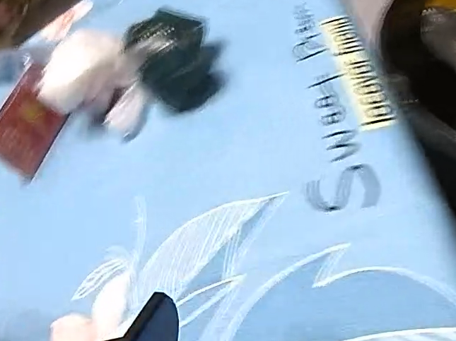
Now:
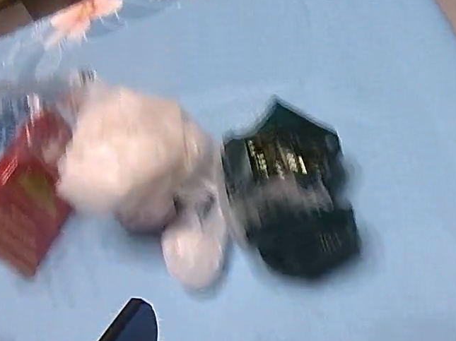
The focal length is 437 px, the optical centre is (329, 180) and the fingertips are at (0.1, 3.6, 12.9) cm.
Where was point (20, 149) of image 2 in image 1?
[19, 88]
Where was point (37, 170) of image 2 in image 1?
[31, 100]
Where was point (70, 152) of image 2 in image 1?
[46, 74]
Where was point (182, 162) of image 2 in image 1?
[114, 61]
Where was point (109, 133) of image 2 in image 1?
[67, 54]
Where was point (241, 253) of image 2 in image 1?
[154, 107]
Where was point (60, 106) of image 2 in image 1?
[43, 59]
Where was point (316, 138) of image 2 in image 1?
[184, 22]
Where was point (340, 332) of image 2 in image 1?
[203, 131]
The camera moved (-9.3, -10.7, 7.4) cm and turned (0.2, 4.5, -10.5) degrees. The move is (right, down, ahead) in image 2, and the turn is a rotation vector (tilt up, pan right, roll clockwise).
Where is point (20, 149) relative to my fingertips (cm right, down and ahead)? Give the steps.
Match in image 1: (19, 88)
Lens distortion: too large to triangulate
Estimated depth ≈ 19.8 cm
Right of the camera ≈ -17.2 cm
Down from the camera ≈ -1.8 cm
From the fingertips = (right, down, depth) - fingertips = (-17.2, -1.8, 19.8) - (0.1, 3.6, 12.9) = (-17.3, -5.4, 6.9) cm
Between the fingers? no
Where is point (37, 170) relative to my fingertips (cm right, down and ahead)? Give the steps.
Match in image 1: (31, 100)
Lens distortion: too large to triangulate
Estimated depth ≈ 20.8 cm
Right of the camera ≈ -16.6 cm
Down from the camera ≈ -0.6 cm
From the fingertips = (right, down, depth) - fingertips = (-16.6, -0.6, 20.8) - (0.1, 3.6, 12.9) = (-16.7, -4.2, 7.9) cm
Between the fingers? no
